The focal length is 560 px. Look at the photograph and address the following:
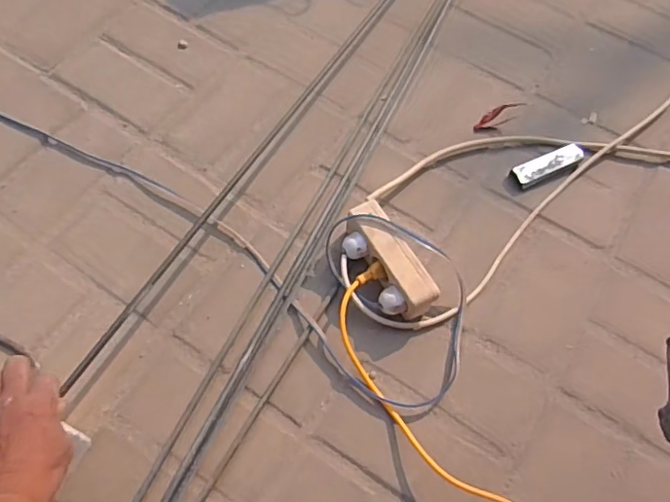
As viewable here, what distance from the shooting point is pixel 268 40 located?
3.031 feet

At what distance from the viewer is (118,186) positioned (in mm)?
779

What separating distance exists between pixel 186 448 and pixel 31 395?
18.3 centimetres

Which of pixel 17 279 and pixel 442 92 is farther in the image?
pixel 442 92

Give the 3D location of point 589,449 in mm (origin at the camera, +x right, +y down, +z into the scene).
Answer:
(296, 231, 651)

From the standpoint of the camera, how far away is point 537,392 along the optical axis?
26.78 inches

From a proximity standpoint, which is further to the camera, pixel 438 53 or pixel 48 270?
pixel 438 53

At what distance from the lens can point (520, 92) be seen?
2.988 feet

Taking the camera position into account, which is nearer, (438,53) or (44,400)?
(44,400)

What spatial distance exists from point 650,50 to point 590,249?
435 millimetres

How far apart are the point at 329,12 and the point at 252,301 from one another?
54.6 cm

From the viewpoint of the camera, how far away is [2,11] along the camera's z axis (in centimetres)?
91.7

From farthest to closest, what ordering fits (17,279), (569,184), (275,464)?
(569,184)
(17,279)
(275,464)

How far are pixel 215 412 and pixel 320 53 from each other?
59.0cm

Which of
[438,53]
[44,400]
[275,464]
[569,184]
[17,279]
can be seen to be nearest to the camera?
[44,400]

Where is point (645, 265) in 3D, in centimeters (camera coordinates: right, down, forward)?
(42.7, 1.9, 77.1)

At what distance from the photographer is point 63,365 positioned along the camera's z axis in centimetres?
67.2

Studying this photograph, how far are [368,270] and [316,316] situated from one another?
87 mm

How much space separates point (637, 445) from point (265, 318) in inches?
18.17

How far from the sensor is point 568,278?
2.497 ft

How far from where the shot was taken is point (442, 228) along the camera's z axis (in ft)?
2.57

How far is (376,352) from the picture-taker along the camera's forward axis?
69.0cm

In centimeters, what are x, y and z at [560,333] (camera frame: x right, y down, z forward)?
(29.2, 10.6, 72.5)
